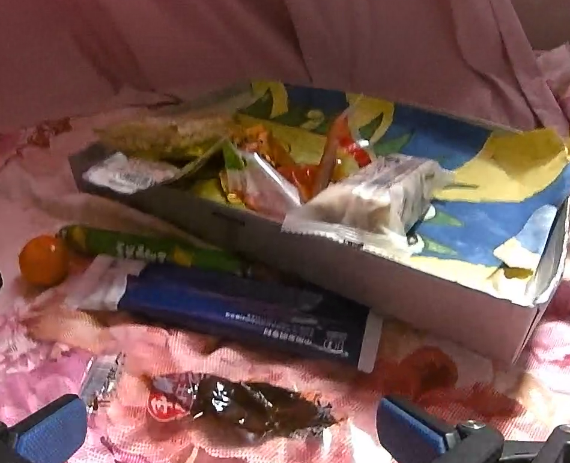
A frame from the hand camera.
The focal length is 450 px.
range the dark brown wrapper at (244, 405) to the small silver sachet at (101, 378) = 7.3 cm
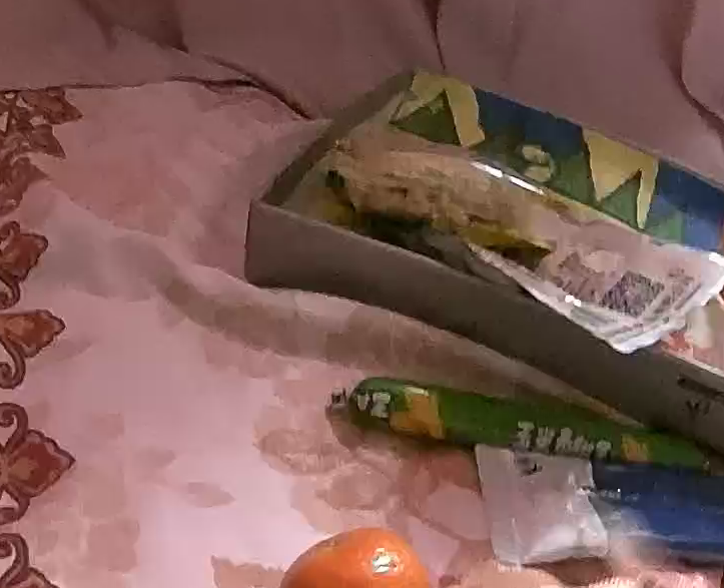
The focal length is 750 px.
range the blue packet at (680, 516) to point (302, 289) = 16.3 cm
